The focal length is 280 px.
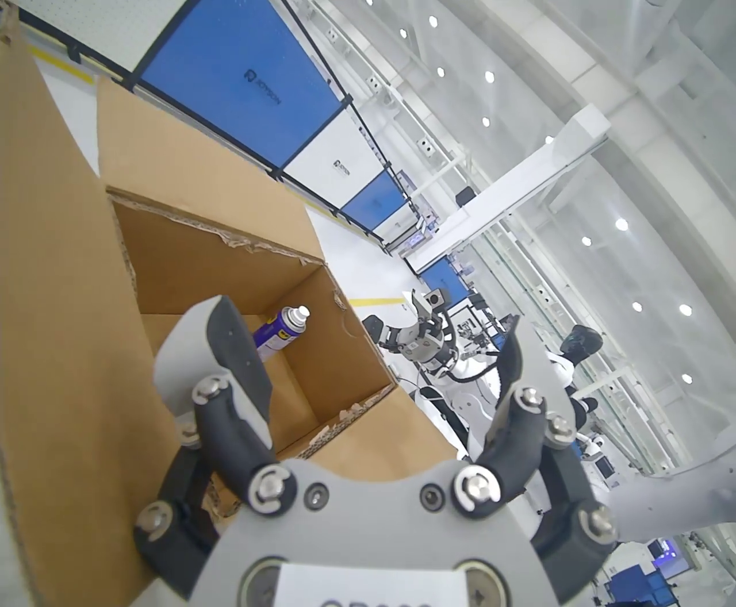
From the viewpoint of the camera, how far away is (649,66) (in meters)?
3.829

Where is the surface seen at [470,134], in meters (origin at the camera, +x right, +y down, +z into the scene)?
(2.352, -4.204, 6.669)

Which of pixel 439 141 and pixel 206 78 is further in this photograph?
pixel 439 141

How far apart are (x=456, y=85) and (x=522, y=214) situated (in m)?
3.632

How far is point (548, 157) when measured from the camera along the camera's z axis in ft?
16.781

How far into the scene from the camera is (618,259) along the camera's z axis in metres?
6.213

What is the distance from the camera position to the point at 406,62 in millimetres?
6811

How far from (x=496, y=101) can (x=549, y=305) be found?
5095 millimetres

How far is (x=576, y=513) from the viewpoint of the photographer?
0.061 metres

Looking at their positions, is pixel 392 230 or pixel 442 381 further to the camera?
pixel 392 230

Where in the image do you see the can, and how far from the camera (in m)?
(282, 330), 0.358 m

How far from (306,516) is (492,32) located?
7.908m

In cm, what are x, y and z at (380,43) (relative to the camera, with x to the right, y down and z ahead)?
(12.8, -667.0, 670.4)

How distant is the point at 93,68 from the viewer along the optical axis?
1437 mm

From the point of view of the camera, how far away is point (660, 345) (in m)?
6.068

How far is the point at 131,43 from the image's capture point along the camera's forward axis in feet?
4.742

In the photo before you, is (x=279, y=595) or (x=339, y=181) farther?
(x=339, y=181)

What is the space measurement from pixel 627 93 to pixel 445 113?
3.793 metres
